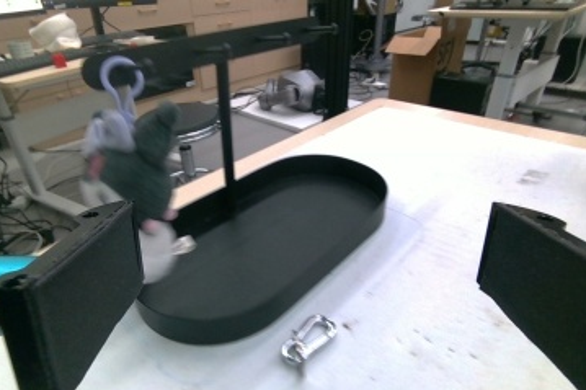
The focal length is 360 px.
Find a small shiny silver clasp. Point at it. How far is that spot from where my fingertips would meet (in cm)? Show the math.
Where the fingertips would meet: at (304, 219), depth: about 11.4 cm
Small shiny silver clasp: at (299, 346), depth: about 25.6 cm
Ahead = object depth - fingertip depth = 25.6 - 11.4 = 14.2 cm
Right of the fingertips: about 0.9 cm
Down from the fingertips: about 10.2 cm
Total distance = sqrt(ahead^2 + right^2 + down^2) = sqrt(14.2^2 + 0.9^2 + 10.2^2) = 17.5 cm
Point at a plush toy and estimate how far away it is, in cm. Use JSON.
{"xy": [126, 149], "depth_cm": 25.4}
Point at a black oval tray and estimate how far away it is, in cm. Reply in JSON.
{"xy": [275, 229], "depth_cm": 38.0}
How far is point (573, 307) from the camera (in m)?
0.066
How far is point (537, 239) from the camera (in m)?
0.077
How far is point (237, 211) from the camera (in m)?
0.408
